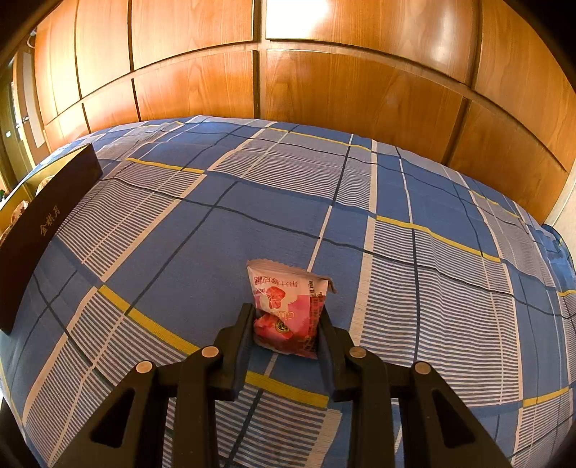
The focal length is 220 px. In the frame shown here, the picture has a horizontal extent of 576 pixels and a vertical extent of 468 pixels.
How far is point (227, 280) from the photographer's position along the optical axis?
13.6 centimetres

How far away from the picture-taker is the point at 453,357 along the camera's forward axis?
0.328 feet

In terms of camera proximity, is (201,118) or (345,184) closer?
(345,184)

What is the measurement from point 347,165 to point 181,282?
0.22m

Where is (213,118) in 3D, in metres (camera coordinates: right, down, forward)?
(-0.130, -0.249, 0.347)

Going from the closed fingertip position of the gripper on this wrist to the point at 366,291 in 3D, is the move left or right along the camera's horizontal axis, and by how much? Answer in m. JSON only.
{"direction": "right", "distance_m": 0.053}

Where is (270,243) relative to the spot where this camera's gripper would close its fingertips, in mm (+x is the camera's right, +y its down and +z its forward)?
(-10, -42, 29)

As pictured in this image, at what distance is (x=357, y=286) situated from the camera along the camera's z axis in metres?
0.14

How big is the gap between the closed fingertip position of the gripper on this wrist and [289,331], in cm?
3.4

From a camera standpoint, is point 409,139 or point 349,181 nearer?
point 349,181

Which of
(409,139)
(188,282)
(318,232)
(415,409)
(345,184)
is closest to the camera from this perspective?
(415,409)

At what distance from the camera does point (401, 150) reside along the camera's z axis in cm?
30.1

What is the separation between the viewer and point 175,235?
15.9 centimetres

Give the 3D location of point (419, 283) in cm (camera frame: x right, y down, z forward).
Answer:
(10.0, 2.3, 13.9)

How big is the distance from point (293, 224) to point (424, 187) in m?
0.19

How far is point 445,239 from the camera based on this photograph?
0.17 metres

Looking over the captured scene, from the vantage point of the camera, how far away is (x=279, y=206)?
187 mm

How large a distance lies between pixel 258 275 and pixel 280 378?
0.176ft

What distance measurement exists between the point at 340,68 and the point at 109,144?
0.48 meters

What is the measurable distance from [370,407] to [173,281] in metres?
0.13

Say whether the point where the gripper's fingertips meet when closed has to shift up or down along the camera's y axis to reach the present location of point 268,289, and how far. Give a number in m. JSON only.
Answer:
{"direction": "up", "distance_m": 0.019}

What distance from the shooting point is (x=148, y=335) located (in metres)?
0.10

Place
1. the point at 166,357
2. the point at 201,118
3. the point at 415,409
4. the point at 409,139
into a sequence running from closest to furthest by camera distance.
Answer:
the point at 415,409 → the point at 166,357 → the point at 409,139 → the point at 201,118

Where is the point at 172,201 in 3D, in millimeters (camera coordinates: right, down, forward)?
(-104, -48, 187)

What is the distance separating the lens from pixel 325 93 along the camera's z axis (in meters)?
0.32

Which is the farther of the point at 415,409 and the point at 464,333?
the point at 464,333

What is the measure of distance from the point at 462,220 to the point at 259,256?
231 millimetres
